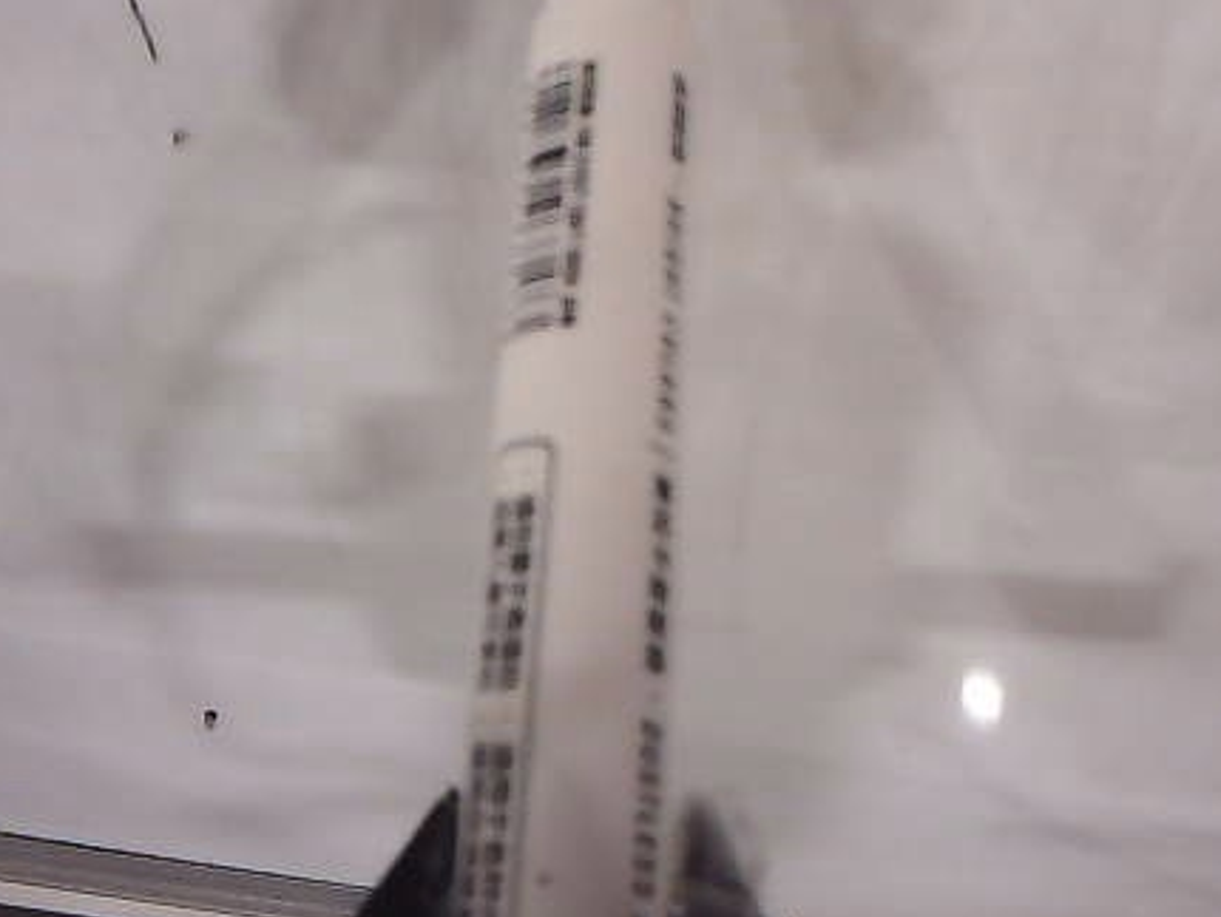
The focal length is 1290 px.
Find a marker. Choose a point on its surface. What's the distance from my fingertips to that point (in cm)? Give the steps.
Where the fingertips would meet: at (562, 836), depth ≈ 9.6 cm
Marker: at (586, 396), depth ≈ 9.4 cm
Forward = object depth − fingertip depth = 9.4 − 9.6 = -0.2 cm
Right of the fingertips ≈ 0.2 cm
Down from the fingertips ≈ -3.3 cm
Distance = √(forward² + right² + down²) = √((-0.2)² + 0.2² + (-3.3)²) = 3.3 cm
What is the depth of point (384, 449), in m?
0.20
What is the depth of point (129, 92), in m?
0.16
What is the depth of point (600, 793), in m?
0.09
